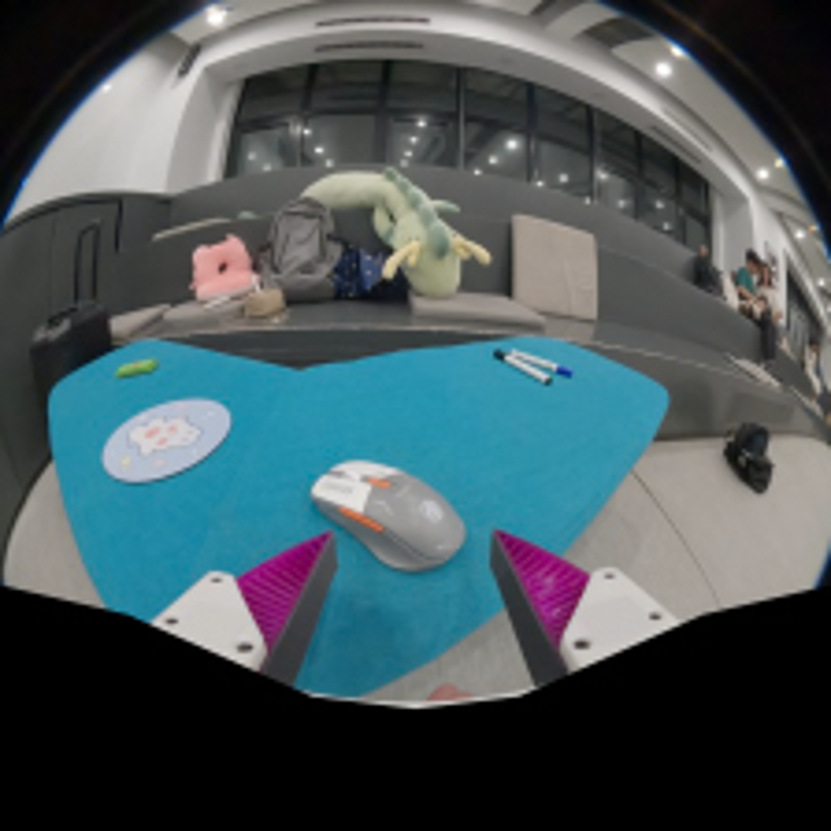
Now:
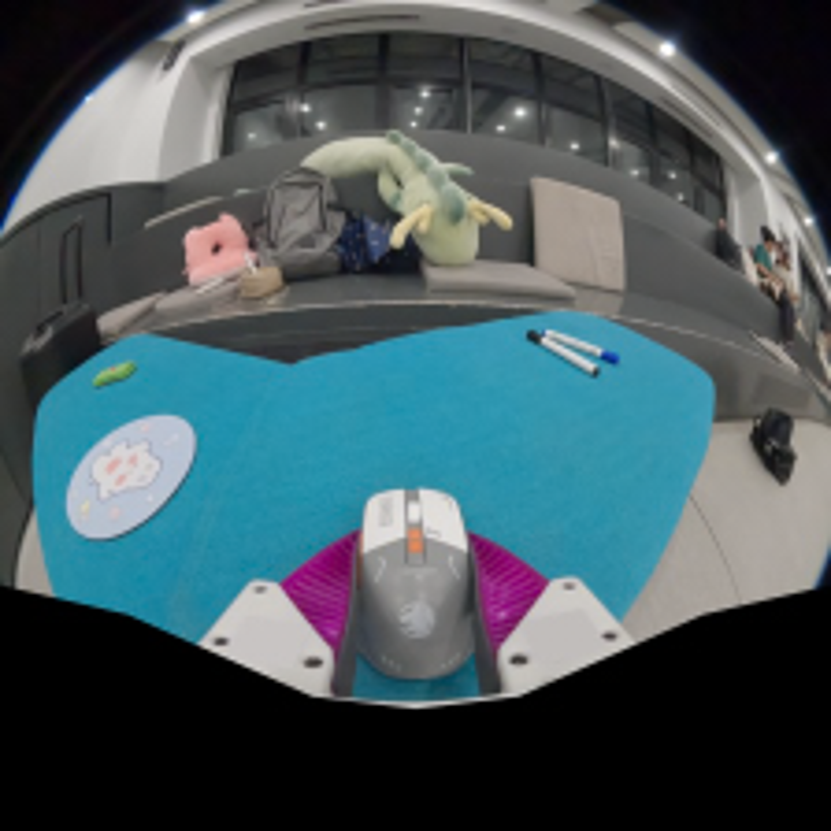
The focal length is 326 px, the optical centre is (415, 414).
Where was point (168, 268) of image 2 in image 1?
[175, 282]
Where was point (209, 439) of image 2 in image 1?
[241, 416]
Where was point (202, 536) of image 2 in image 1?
[243, 474]
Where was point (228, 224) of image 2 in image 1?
[234, 245]
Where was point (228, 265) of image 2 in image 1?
[233, 284]
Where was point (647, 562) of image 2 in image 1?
[577, 503]
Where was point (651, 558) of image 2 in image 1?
[580, 501]
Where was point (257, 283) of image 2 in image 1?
[262, 303]
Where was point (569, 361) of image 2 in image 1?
[526, 374]
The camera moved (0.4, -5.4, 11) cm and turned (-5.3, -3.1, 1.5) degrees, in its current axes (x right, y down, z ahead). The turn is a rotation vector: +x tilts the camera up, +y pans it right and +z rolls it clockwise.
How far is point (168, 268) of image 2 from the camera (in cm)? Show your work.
In image 1: (175, 282)
Lens distortion: too large to triangulate
Depth by eye ≈ 106.5 cm
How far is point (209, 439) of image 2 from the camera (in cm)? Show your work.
In image 1: (241, 416)
Lens distortion: too large to triangulate
Depth by eye ≈ 28.5 cm
